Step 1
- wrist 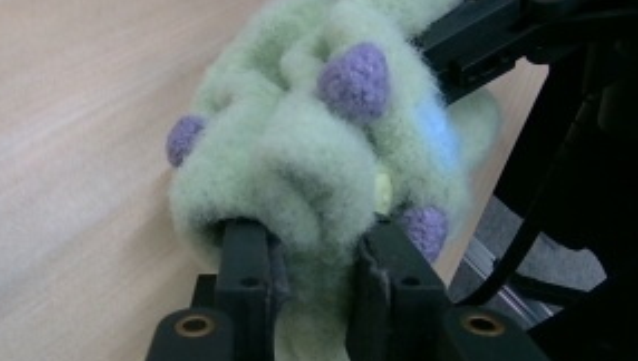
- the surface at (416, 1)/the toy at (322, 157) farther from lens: the surface at (416, 1)
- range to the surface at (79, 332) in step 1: 117mm
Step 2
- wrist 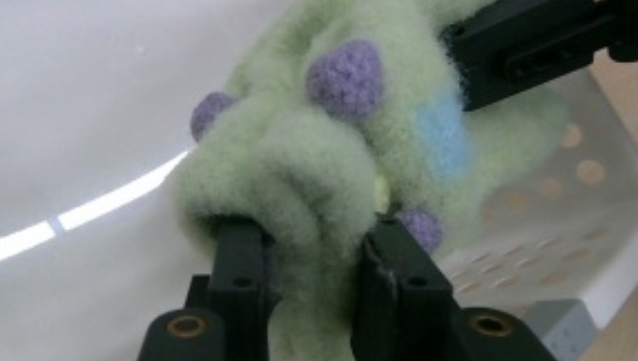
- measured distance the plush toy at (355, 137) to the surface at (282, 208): 19mm
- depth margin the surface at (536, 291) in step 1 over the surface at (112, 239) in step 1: 1042mm
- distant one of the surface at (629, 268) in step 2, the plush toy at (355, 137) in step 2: the surface at (629, 268) in step 2
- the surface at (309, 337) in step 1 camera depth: 102mm
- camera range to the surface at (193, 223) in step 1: 98mm
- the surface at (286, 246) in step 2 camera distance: 91mm
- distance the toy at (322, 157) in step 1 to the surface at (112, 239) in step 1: 82mm
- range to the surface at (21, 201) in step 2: 145mm
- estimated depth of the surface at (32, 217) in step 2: 145mm
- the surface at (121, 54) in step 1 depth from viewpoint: 172mm
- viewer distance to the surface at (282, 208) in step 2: 89mm
